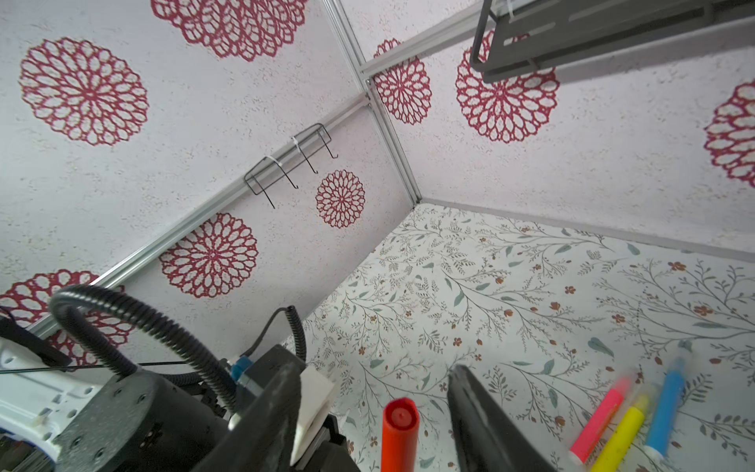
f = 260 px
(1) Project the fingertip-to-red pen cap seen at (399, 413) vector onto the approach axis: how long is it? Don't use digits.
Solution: Nine millimetres.
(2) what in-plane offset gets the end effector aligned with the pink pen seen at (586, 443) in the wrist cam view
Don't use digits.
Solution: Two hundred fifty-three millimetres right, then two hundred sixty-six millimetres down.
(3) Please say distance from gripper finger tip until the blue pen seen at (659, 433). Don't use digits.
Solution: Four hundred six millimetres.
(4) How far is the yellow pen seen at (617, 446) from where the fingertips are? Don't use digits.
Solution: Three hundred eighty-eight millimetres.
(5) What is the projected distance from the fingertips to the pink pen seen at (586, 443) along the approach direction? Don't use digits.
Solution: One hundred eight millimetres.
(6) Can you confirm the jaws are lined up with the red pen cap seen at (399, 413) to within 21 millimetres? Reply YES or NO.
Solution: NO.
